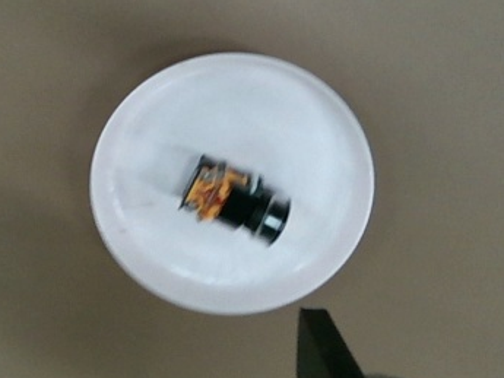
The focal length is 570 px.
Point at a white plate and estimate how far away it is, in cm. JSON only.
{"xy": [256, 113], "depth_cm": 36.1}
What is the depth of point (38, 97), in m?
0.38
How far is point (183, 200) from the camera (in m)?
0.36
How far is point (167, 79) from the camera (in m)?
0.35
